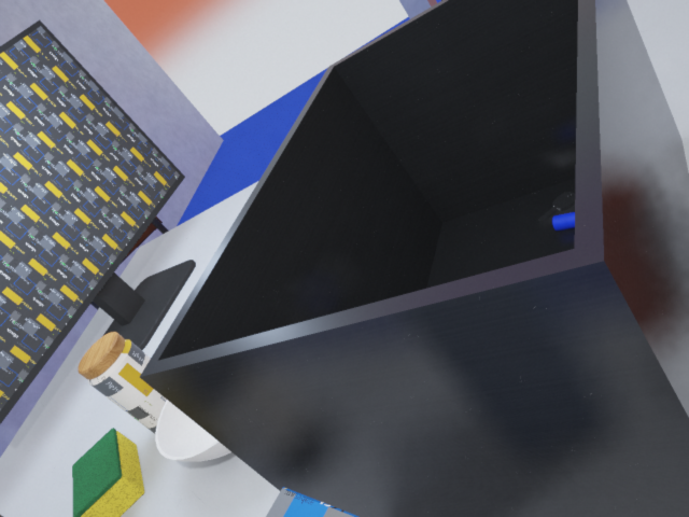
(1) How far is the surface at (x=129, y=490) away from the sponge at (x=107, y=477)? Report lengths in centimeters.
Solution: The distance separating the surface at (x=129, y=490) and the sponge at (x=107, y=477) is roughly 2.8cm.
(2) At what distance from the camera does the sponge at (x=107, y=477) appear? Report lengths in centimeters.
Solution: The z-distance from the camera to the sponge at (x=107, y=477) is 65.2cm.
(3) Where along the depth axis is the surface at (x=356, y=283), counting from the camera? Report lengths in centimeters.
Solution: Along the camera's viewing axis, the surface at (x=356, y=283) is 52.3cm out.
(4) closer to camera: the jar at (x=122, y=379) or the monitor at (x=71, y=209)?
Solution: Of the jar at (x=122, y=379) and the monitor at (x=71, y=209), the one in front from the camera's view is the jar.
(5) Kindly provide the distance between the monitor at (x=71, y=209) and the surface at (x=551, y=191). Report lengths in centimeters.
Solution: Between the monitor at (x=71, y=209) and the surface at (x=551, y=191), the distance is 77.3cm.
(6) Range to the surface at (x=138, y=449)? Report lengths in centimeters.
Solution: The distance from the camera to the surface at (x=138, y=449) is 73.9cm.
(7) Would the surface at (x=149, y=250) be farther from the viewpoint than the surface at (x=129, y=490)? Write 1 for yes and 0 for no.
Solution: 1
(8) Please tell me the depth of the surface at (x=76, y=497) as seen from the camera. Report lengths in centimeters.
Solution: The distance between the lens and the surface at (x=76, y=497) is 66.1cm.
